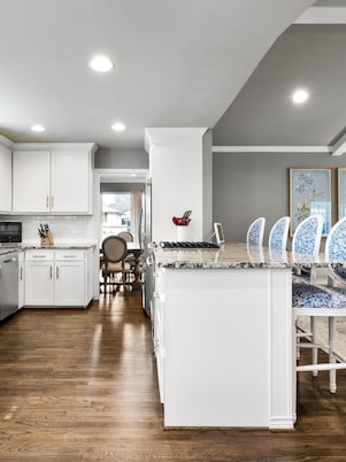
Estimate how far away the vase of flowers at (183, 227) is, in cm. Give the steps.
Opposite edges: (187, 210), (184, 241)
Real span ≈ 35.2 cm
Apparent span = √((187 − 184)² + (241 − 210)²) = 31 px
Focal length ≈ 370 px
Depth = focal length × real span ÷ apparent span = 370 × 35.2 ÷ 31 = 420.1 cm
